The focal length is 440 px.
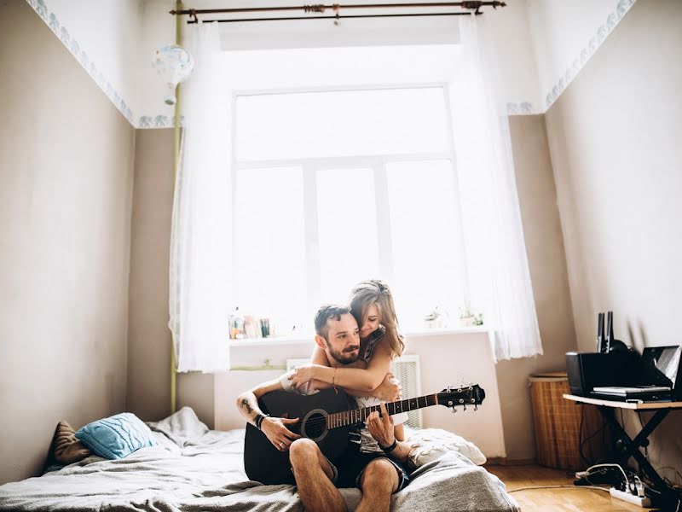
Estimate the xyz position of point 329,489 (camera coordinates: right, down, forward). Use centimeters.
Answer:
(-4, 77, 146)

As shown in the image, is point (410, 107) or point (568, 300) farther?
point (410, 107)

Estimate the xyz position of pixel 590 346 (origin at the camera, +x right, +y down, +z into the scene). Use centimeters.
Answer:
(162, 59, 286)

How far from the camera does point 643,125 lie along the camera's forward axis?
232 centimetres

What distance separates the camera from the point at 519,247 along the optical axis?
2919 millimetres

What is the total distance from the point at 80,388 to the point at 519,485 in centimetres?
246

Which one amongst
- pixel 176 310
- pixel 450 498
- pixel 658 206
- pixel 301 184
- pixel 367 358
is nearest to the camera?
pixel 450 498

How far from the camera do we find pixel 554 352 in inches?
117

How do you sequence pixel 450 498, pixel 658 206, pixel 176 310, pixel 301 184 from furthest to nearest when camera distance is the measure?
pixel 301 184 → pixel 176 310 → pixel 658 206 → pixel 450 498

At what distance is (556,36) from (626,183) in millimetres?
1321

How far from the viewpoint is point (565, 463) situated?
2638 mm

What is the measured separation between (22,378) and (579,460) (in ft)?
9.75

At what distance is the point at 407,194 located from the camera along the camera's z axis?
352 centimetres

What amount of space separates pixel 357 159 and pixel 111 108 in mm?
1764

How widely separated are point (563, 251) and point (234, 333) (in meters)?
2.38

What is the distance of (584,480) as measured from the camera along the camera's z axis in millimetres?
2402

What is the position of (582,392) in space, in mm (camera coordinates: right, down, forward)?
(1255, 705, 2283)

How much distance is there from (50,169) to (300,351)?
175 cm

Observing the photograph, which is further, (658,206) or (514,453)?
(514,453)

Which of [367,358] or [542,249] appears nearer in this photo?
[367,358]

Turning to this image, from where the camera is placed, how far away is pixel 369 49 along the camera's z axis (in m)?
3.34

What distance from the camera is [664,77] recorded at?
2151 millimetres

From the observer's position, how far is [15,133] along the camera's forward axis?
80.0 inches
